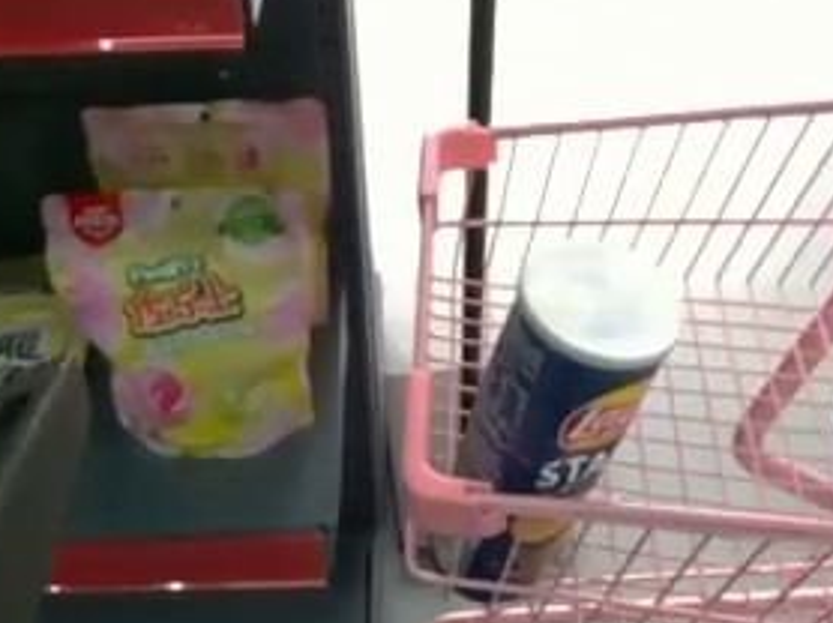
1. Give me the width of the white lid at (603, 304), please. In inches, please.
It's about 2.6 inches across.
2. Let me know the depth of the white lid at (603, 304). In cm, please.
Looks like 38.5 centimetres.
